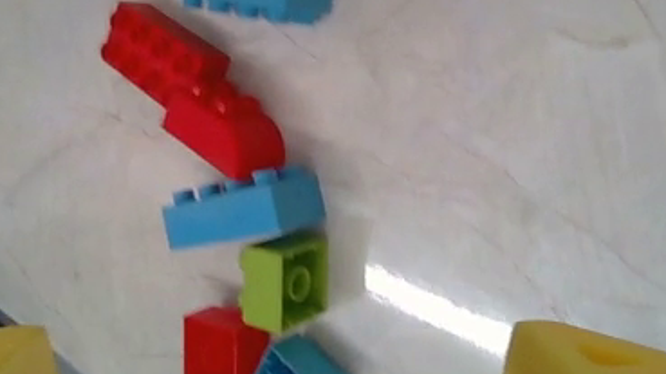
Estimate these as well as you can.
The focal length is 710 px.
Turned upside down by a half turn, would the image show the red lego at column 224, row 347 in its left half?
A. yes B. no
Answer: B.
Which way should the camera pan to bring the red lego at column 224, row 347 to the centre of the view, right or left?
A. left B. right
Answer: A.
